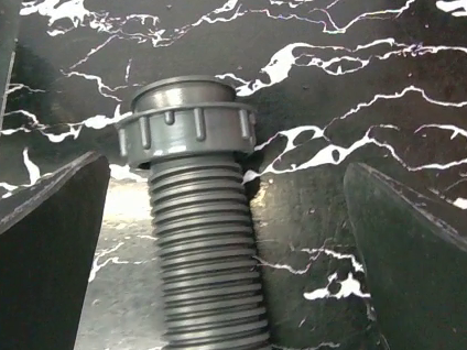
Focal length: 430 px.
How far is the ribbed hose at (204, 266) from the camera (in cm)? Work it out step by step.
True size ≈ 4.1 cm
Endpoints: (162, 270), (256, 262)
Size in pixels = sqrt((256 - 162)^2 + (270 - 262)^2) = 94 px
Distance from the camera = focal length * true size / size in pixels = 430 * 4.1 / 94 = 18.8 cm
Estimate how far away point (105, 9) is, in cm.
29.3
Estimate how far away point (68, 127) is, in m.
0.259
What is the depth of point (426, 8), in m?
0.263
